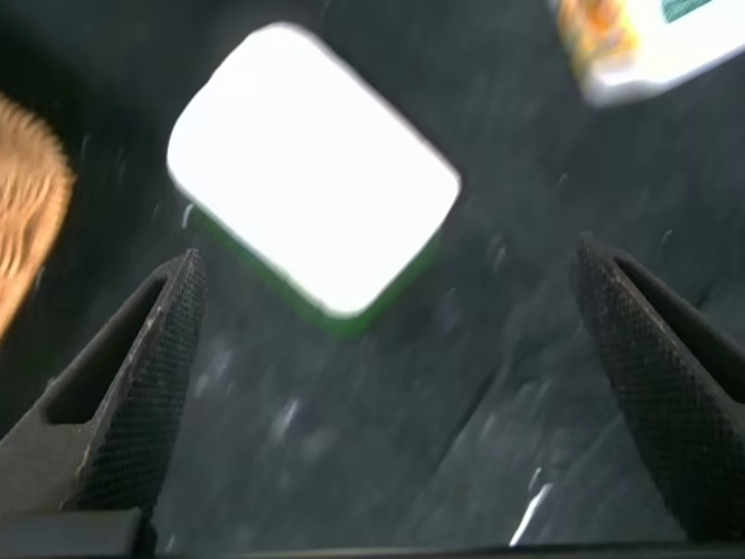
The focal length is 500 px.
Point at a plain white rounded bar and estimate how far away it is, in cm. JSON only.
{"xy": [315, 168], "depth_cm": 16.3}
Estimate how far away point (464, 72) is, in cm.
17.7
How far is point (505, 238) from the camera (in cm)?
18.8
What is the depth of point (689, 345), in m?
0.084
